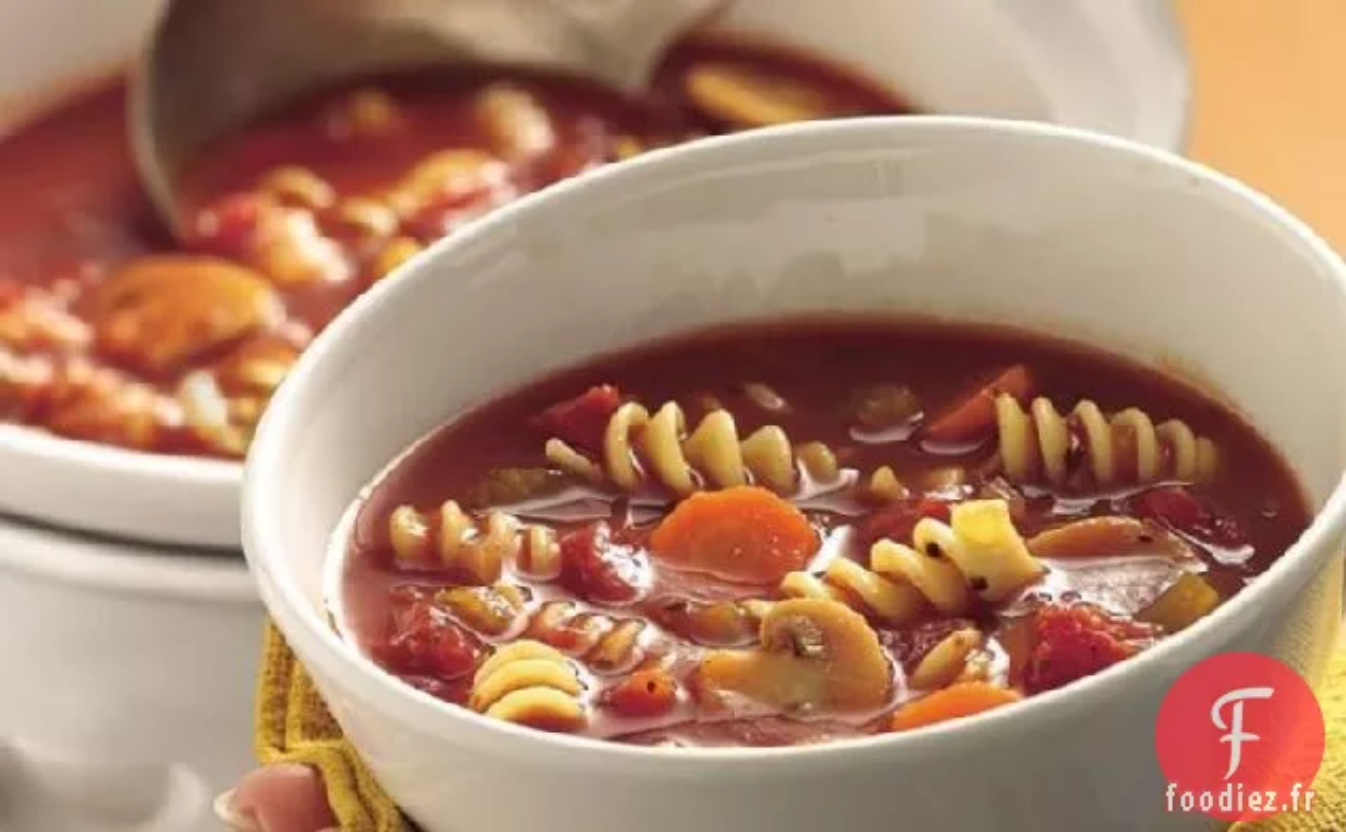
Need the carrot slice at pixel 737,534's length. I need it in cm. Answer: 2.3 centimeters
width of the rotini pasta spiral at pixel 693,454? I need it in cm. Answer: 1.2 centimeters
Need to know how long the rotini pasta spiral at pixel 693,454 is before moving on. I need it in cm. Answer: 4.3 centimeters
